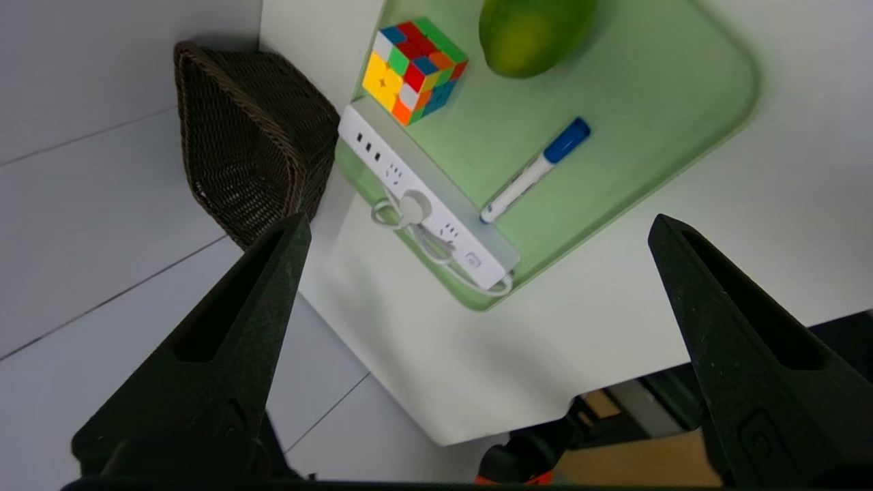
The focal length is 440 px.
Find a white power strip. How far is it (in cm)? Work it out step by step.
Position in the image: (377, 138)
Opposite edges: (346, 107), (504, 275)
Span in pixels = sqrt((504 - 346)^2 + (275 - 107)^2) = 231 px
True span: about 23.6 cm
Depth = focal length * true span / span in pixels = 440 * 23.6 / 231 = 45.0 cm
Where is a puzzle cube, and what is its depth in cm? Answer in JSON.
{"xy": [417, 63], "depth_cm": 33.8}
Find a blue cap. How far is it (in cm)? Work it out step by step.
Position in the image: (577, 131)
Opposite edges: (548, 160), (586, 122)
Span in pixels = sqrt((586 - 548)^2 + (160 - 122)^2) = 54 px
True span: about 4.1 cm
Depth = focal length * true span / span in pixels = 440 * 4.1 / 54 = 33.4 cm
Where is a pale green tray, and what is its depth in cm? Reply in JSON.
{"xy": [659, 79], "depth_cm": 28.7}
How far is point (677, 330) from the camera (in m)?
0.382
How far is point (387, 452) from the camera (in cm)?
84.9
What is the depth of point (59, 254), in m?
0.591
